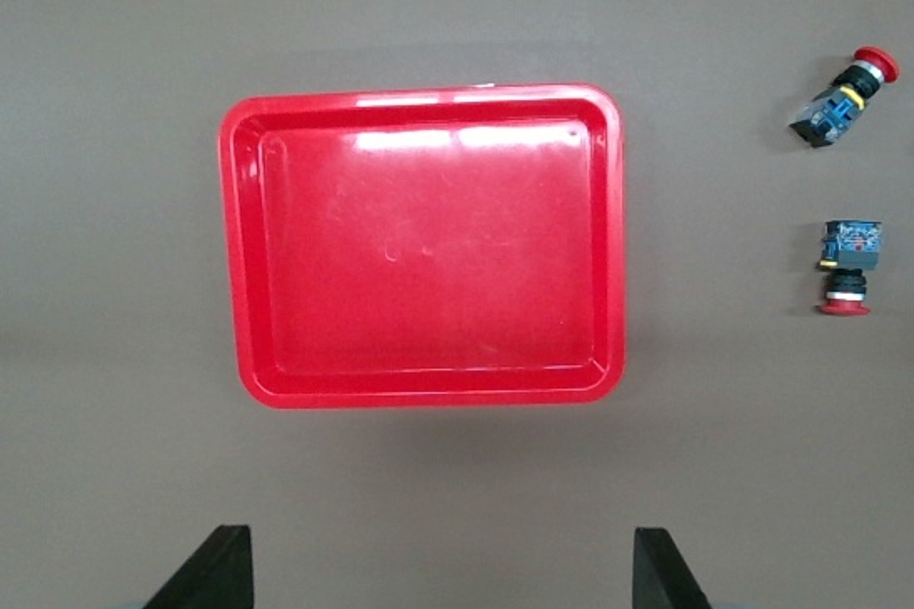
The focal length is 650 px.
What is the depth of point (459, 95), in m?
0.525
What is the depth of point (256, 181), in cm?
55.9
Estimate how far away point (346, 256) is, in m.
0.572
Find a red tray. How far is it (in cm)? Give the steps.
Location: (426, 239)
Edge pixels: (230, 252), (623, 241)
Apparent span = sqrt((623 - 230)^2 + (252 - 241)^2) = 393 px
Actual span: about 33.0 cm
Depth = focal length * actual span / apparent span = 650 * 33.0 / 393 = 54.6 cm
